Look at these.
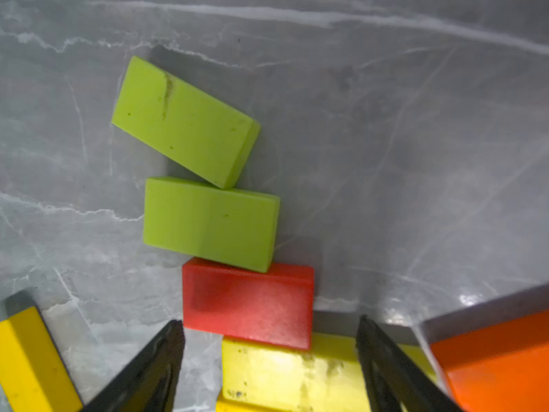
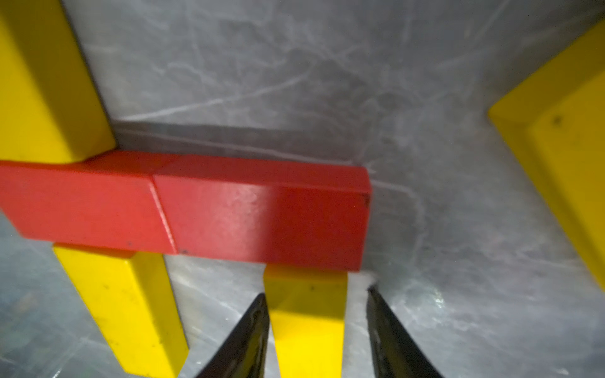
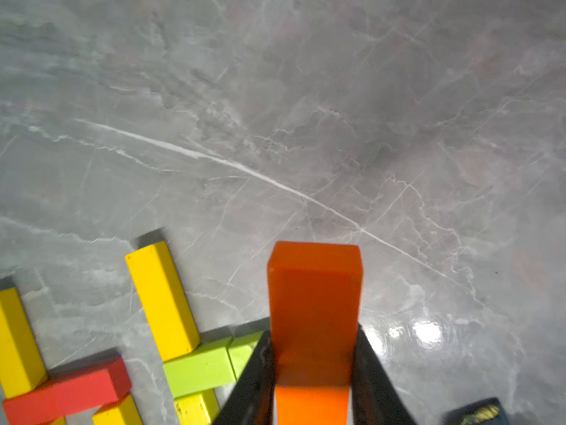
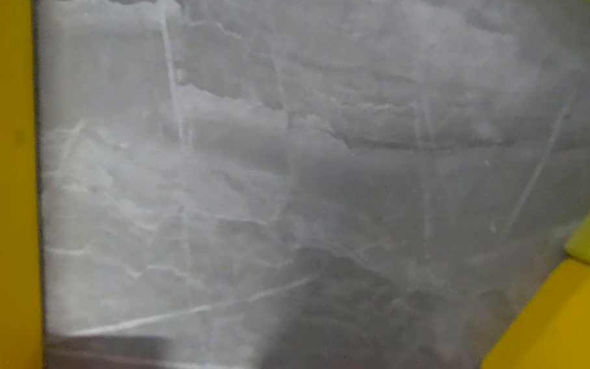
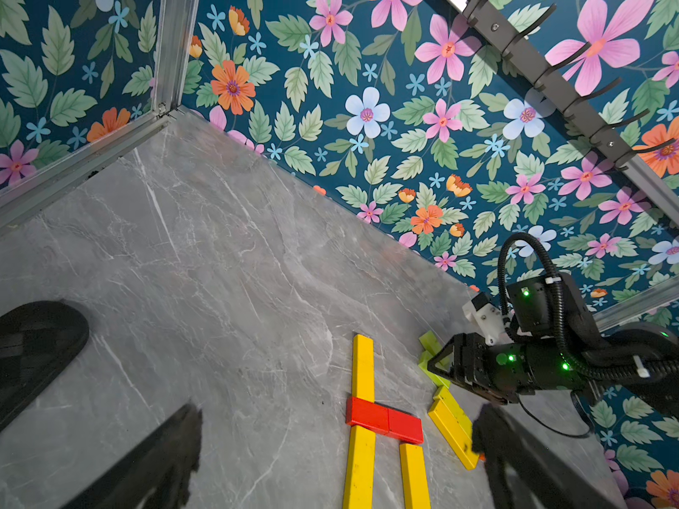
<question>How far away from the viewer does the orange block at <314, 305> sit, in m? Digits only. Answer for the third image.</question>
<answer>0.073</answer>
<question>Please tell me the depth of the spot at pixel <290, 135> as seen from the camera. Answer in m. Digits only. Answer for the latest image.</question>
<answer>0.578</answer>
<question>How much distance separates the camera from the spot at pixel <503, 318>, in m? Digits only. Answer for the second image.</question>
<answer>0.092</answer>
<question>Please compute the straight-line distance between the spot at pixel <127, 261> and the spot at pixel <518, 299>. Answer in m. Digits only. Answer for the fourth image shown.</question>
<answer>0.082</answer>
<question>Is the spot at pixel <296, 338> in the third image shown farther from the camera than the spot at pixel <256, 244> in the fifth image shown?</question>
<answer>no</answer>
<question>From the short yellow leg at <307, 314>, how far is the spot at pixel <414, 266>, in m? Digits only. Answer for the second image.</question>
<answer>0.045</answer>
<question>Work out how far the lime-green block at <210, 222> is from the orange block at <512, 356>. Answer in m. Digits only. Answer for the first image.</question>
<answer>0.124</answer>
